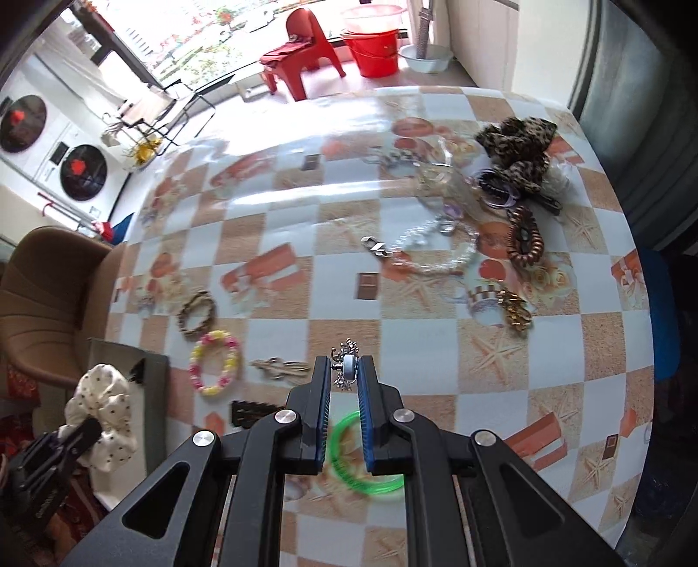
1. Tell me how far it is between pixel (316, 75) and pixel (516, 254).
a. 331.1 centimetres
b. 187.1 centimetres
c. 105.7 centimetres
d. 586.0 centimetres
b. 187.1 centimetres
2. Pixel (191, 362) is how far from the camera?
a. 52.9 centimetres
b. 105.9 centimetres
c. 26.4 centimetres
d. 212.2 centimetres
c. 26.4 centimetres
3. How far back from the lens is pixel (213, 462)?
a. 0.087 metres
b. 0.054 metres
b. 0.054 metres
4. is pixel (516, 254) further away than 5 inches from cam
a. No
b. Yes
b. Yes
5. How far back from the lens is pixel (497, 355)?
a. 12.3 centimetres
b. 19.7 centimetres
b. 19.7 centimetres
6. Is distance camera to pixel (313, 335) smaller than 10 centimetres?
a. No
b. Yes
a. No
